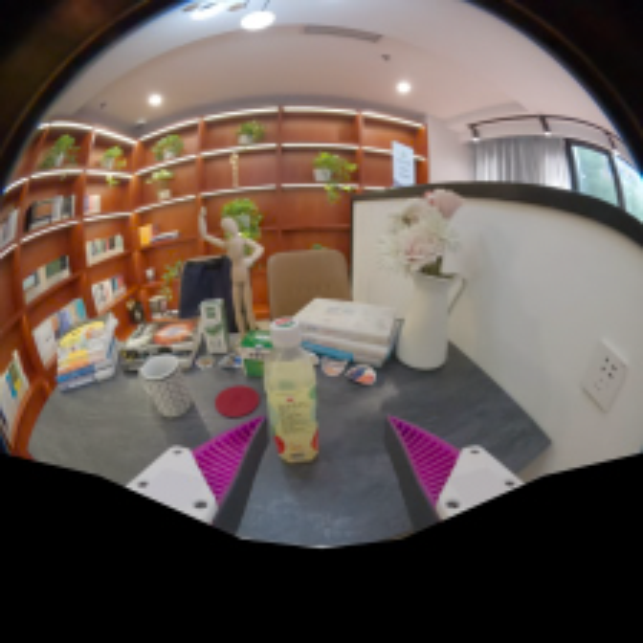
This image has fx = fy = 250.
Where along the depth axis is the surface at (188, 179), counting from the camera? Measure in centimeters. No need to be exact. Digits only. 201
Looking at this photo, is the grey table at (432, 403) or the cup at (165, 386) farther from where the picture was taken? grey table
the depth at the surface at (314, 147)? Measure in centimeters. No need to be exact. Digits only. 207
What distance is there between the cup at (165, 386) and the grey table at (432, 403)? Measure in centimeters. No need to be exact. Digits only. 50
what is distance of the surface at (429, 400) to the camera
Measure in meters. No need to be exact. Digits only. 0.45
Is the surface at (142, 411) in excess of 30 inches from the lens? no
